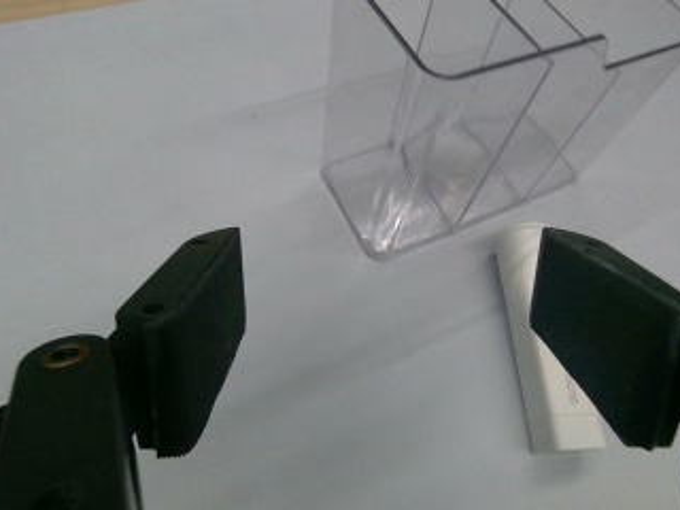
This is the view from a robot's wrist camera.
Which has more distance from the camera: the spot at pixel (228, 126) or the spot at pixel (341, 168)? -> the spot at pixel (228, 126)
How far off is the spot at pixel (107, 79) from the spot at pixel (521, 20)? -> 20.3 cm
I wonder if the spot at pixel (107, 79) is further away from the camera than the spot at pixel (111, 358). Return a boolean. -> true
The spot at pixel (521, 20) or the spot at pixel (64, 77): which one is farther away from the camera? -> the spot at pixel (64, 77)
